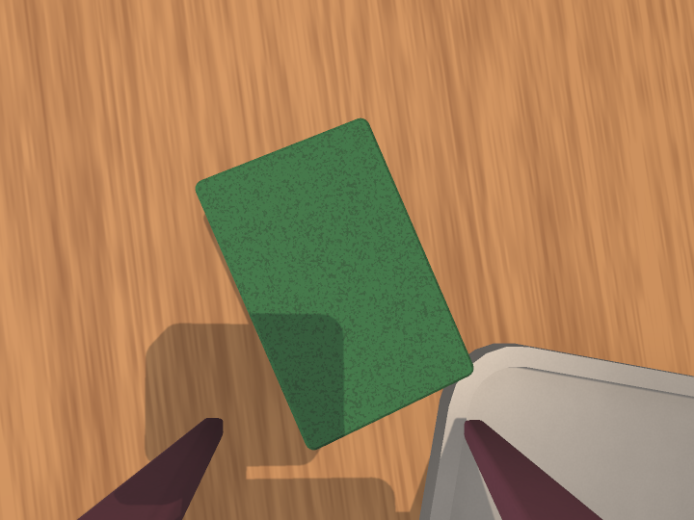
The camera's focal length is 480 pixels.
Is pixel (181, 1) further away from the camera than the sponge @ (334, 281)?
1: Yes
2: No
1: Yes
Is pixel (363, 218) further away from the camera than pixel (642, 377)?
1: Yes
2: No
2: No
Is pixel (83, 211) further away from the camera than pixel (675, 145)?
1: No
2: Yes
1: No
